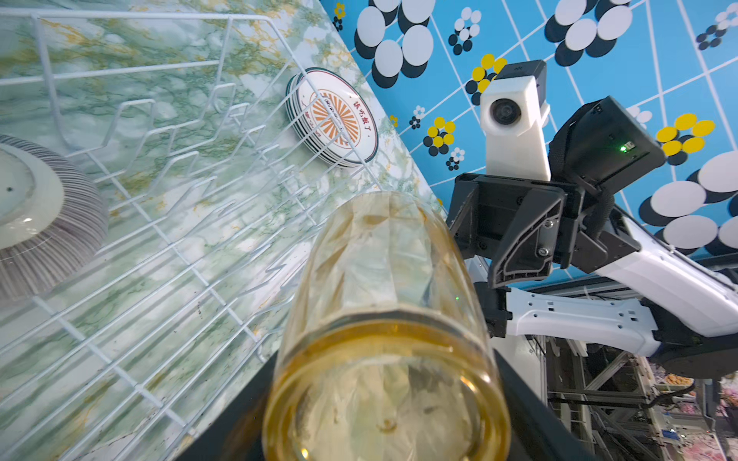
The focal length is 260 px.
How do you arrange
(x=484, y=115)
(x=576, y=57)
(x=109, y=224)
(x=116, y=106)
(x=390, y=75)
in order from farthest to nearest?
1. (x=390, y=75)
2. (x=576, y=57)
3. (x=116, y=106)
4. (x=109, y=224)
5. (x=484, y=115)

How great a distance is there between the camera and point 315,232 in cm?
40.0

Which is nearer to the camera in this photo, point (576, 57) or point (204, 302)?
point (204, 302)

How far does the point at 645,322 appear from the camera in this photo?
35.5 centimetres

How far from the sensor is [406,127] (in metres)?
0.716

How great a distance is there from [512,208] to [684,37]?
0.540m

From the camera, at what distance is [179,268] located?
26.6 cm

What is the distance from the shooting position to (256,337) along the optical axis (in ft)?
0.972

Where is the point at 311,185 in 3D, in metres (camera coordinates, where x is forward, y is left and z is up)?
(0.414, 0.119, 0.043)

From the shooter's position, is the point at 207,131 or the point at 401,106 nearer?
the point at 207,131

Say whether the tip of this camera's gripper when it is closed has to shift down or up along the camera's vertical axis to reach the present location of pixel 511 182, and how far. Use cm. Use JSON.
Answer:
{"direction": "up", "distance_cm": 7.4}

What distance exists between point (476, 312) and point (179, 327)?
0.297m

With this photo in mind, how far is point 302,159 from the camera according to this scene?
16.78 inches

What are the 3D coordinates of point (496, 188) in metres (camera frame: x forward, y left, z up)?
(0.211, -0.090, 0.019)

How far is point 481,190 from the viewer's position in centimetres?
21.9

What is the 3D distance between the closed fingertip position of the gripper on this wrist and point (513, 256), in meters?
0.120

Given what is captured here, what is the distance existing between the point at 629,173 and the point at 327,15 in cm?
66.2

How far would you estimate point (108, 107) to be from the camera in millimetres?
266

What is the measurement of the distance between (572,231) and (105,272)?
1.271 ft

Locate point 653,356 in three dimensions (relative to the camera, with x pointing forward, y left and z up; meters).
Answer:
(0.349, -0.361, -0.182)

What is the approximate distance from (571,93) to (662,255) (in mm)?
398

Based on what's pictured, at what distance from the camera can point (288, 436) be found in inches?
2.50

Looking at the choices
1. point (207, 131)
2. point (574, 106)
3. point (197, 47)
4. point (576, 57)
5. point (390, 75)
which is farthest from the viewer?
point (390, 75)

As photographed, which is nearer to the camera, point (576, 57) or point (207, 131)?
point (207, 131)

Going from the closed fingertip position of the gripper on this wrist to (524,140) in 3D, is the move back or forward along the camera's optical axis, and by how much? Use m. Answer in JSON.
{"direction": "forward", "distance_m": 0.100}

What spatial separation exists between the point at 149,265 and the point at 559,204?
0.360m

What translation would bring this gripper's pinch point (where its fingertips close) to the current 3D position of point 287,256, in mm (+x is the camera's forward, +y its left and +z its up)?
(260, 133, -4)
